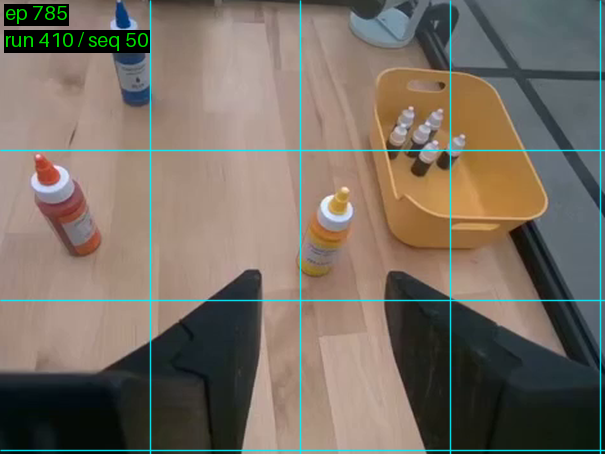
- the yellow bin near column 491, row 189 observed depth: 474 millimeters
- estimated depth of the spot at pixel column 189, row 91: 514 millimeters
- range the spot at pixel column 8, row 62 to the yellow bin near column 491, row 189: 594 millimeters
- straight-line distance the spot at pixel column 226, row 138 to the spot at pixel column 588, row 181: 1848 millimeters
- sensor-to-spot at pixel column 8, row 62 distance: 489 millimeters
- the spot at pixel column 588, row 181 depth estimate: 1800 millimeters
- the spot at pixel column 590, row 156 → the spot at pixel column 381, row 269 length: 1937 millimeters
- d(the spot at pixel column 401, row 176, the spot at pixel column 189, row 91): 281 millimeters
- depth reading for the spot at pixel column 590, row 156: 1900 millimeters
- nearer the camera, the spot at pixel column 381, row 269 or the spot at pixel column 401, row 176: the spot at pixel column 381, row 269
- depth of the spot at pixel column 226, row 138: 484 millimeters
